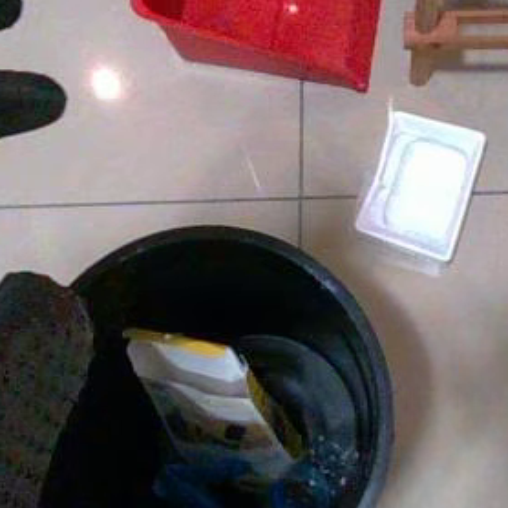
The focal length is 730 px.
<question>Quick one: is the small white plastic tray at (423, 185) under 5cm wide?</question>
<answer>no</answer>
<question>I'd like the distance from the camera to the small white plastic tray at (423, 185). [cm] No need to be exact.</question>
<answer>74cm</answer>
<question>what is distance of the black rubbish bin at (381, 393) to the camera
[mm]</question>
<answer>464mm</answer>
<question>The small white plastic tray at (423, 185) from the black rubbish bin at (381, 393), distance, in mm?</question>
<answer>327mm</answer>
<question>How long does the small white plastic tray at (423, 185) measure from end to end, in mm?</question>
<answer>143mm</answer>
